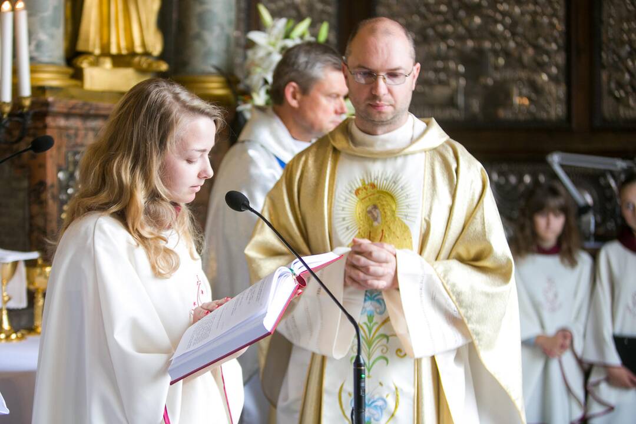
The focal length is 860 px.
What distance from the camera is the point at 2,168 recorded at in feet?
12.9

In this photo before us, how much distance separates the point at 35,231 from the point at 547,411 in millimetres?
2762

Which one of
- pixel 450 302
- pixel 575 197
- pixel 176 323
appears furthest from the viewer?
pixel 575 197

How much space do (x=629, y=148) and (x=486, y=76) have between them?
1.00 meters

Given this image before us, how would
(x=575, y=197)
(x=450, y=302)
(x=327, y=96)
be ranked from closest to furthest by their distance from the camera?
(x=450, y=302), (x=327, y=96), (x=575, y=197)

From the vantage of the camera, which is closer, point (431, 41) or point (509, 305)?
point (509, 305)

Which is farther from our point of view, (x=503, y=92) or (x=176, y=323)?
(x=503, y=92)

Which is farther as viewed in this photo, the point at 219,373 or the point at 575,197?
the point at 575,197

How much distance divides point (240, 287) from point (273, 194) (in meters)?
0.85

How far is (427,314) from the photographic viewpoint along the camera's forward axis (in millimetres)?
2705

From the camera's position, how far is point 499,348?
275cm

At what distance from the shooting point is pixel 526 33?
18.1 feet

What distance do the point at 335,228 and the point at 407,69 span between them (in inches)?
22.9

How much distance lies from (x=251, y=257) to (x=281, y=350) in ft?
1.27

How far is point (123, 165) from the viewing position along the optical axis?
2.15 meters

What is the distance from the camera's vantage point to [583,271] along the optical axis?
15.3ft

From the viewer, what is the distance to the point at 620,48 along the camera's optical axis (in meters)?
5.40

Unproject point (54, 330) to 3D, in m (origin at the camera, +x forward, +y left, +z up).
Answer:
(2.05, 0.63, -0.28)

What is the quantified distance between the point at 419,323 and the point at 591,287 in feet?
7.53

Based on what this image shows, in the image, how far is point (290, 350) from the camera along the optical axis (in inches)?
122

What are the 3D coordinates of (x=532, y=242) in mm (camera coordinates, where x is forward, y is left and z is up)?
(4695, -1166, -168)

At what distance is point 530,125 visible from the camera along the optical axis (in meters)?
5.52

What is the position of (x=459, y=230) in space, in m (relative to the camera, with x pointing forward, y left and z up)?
(2.84, -0.46, -0.06)
